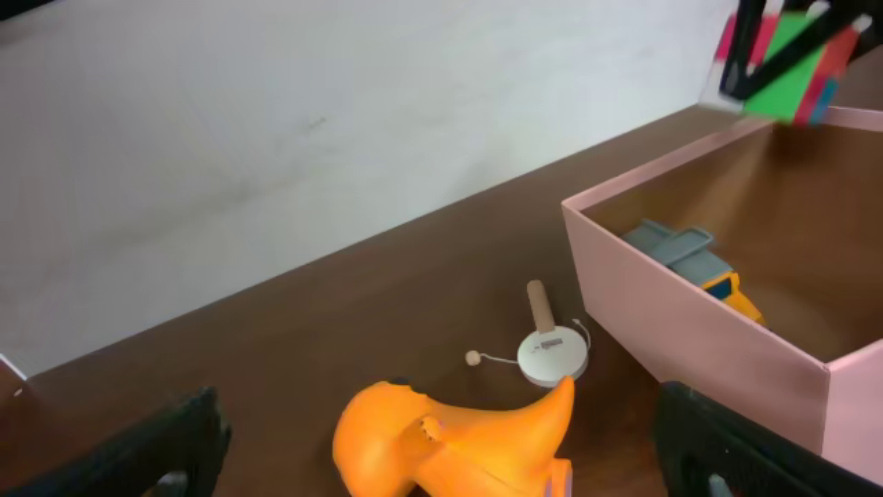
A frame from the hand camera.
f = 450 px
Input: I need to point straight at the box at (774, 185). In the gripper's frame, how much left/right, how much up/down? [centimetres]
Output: The sideways and vertical offset from the gripper's axis to the box at (774, 185) is 25.7 centimetres to the right and 3.5 centimetres down.
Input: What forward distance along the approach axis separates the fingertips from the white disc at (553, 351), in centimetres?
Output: About 18.9 centimetres along the axis.
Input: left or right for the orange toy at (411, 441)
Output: Hmm, left.
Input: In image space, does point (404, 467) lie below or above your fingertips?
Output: In the photo, point (404, 467) is below the fingertips.
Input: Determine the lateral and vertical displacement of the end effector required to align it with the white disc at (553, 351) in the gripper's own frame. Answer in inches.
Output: The alignment correction needed for the white disc at (553, 351) in the end effector's frame is 3.2 inches to the right and 5.4 inches down.
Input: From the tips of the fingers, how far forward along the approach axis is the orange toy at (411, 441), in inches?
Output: 3.7 inches forward.
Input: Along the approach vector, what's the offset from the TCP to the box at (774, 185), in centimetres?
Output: Roughly 26.1 centimetres.
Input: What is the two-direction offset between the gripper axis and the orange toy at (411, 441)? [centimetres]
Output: Shift 1.6 centimetres to the left and 12.1 centimetres down.
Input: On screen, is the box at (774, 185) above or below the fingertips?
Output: The box at (774, 185) appears above the fingertips in the camera image.
